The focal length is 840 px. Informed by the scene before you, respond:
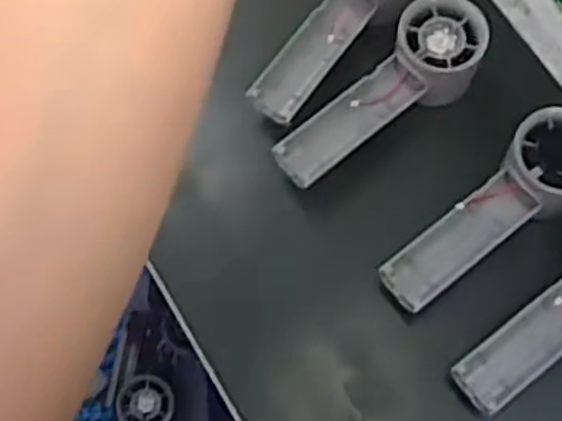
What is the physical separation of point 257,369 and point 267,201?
0.109 meters

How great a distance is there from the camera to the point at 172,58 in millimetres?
179

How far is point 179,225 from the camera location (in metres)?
0.538

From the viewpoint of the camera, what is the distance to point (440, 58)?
1.741 feet

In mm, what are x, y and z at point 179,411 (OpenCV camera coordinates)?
(-102, 202, 857)

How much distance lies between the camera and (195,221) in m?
0.543

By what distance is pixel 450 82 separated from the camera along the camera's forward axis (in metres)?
0.556

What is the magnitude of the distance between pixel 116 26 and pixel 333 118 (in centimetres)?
38.4

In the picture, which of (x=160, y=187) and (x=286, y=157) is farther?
(x=286, y=157)

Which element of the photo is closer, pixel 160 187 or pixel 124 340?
pixel 160 187

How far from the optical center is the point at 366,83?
54.5 cm

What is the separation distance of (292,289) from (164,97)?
1.244 feet

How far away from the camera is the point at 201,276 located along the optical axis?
0.537 m

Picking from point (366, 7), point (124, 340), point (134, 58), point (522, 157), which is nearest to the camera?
point (134, 58)

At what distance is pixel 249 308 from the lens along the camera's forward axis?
542 millimetres

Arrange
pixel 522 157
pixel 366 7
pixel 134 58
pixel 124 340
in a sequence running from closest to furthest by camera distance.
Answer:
pixel 134 58 < pixel 522 157 < pixel 366 7 < pixel 124 340

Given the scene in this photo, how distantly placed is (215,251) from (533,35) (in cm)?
27.2

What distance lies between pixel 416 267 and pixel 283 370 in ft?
0.353

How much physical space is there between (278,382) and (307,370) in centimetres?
2.0

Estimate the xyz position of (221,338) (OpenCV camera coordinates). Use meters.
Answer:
(-0.037, 0.081, 0.533)

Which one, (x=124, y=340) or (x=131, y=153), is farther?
(x=124, y=340)

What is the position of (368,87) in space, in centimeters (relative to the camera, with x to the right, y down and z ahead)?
(5.7, -8.0, 54.4)

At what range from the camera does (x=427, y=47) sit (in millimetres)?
533
